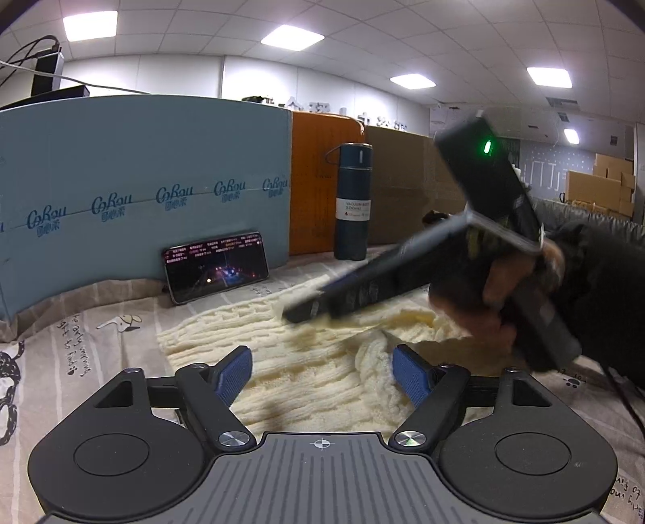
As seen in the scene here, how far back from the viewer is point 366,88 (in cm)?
459.5

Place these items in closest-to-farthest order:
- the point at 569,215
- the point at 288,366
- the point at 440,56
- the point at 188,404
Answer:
the point at 188,404, the point at 288,366, the point at 569,215, the point at 440,56

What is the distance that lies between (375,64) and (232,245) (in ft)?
14.887

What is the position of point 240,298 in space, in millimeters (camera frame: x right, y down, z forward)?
(-111, 26, 379)

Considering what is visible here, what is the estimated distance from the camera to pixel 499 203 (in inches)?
5.87

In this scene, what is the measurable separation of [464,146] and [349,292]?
105mm

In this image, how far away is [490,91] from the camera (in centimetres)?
372.7

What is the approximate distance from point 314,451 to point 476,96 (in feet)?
19.244

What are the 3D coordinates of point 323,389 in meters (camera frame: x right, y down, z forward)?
(-0.001, 0.076, 0.196)

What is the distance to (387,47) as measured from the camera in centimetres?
296.2

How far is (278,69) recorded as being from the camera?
3.658 metres

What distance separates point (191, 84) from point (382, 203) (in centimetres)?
389.3

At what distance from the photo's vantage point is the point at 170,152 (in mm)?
327

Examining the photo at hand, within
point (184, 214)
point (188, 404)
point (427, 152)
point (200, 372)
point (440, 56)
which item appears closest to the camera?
point (188, 404)

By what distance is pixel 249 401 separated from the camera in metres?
0.187

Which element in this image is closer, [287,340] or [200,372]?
[200,372]

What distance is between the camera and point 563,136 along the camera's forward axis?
169.51 inches

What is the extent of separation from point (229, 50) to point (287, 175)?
4012 mm

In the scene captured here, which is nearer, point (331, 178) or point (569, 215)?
point (331, 178)

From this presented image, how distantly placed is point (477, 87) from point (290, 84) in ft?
9.907

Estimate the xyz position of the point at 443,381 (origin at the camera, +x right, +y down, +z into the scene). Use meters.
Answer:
(0.037, 0.033, 0.087)

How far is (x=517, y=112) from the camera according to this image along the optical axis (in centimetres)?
414.8

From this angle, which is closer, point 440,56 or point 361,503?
point 361,503
